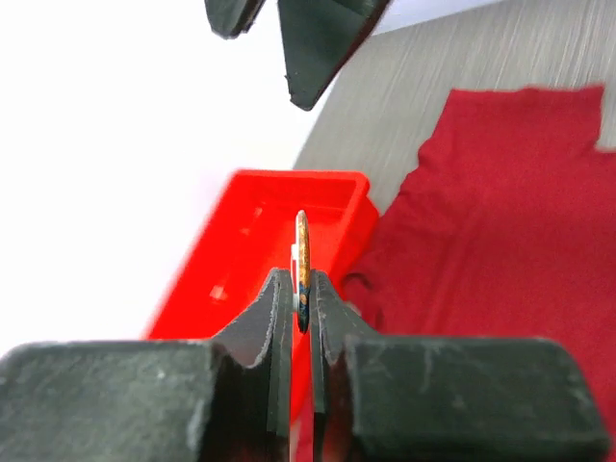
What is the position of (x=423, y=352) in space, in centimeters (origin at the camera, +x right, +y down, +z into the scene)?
(1.0, 1.1, 3.4)

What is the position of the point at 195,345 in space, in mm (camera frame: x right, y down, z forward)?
(-10, 10, 35)

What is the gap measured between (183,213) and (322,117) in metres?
0.314

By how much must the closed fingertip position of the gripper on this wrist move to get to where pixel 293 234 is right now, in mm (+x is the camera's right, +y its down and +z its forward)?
(-22, -16, 459)

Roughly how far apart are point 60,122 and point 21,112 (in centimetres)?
4.0

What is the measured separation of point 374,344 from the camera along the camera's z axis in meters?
0.035

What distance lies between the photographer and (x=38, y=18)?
0.448 meters

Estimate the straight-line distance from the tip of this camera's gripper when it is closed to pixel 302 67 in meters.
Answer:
0.127

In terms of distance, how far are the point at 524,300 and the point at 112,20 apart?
23.75 inches

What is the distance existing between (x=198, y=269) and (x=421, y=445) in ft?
2.072

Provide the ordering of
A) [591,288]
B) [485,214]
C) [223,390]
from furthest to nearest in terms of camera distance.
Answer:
[485,214], [591,288], [223,390]

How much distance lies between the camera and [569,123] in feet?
1.363

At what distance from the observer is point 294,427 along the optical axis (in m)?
0.439

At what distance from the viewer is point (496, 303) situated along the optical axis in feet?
1.223

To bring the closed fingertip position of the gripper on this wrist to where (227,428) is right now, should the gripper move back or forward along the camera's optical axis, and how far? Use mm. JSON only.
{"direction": "back", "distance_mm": 110}

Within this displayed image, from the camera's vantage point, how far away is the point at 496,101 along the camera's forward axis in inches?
19.32

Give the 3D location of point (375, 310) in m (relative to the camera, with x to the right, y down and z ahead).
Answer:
(0.078, 0.090, 0.439)

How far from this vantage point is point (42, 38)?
453 mm

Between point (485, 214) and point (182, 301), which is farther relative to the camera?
point (182, 301)

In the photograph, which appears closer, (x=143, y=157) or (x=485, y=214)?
(x=485, y=214)

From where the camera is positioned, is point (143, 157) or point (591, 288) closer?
point (591, 288)

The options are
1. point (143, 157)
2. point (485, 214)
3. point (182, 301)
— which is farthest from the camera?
point (182, 301)

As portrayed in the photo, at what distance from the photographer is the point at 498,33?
0.549 metres

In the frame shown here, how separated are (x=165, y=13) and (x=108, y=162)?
233 mm

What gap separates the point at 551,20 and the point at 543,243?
1.100 feet

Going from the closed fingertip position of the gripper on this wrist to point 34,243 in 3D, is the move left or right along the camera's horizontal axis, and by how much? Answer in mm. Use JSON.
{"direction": "left", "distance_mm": 348}

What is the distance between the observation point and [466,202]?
0.444m
